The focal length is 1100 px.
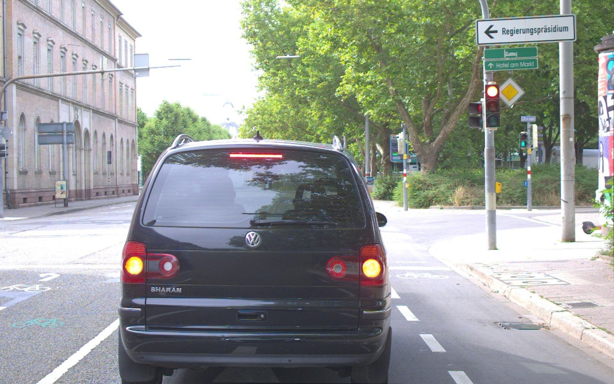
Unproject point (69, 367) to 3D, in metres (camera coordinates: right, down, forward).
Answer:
(-1.82, 1.38, 8.47)

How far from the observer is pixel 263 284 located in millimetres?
6438

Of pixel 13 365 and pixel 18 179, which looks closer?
pixel 13 365

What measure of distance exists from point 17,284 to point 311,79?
4844 centimetres

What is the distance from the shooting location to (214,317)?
6.37 metres

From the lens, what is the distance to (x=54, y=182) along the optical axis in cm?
5724

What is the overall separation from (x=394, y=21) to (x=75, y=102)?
2164 centimetres

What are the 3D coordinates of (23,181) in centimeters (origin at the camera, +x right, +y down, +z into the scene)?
(-1305, -31, 5083)

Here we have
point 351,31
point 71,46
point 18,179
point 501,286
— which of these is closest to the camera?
point 501,286

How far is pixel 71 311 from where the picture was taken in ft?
39.4

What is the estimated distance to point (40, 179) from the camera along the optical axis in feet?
177

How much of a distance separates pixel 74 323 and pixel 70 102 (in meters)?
51.4

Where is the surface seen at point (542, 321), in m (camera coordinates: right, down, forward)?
(2.55, 1.42, 11.77)

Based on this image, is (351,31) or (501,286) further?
(351,31)

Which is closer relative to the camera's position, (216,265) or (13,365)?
(216,265)

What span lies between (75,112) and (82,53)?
424 centimetres

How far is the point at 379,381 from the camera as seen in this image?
682cm

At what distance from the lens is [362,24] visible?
4148cm

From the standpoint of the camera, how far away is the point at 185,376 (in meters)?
6.65

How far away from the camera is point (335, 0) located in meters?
42.9

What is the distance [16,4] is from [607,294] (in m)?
42.6

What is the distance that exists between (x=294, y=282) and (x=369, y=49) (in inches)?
1532

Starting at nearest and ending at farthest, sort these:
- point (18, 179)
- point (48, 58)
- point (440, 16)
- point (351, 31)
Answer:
point (440, 16) < point (351, 31) < point (18, 179) < point (48, 58)
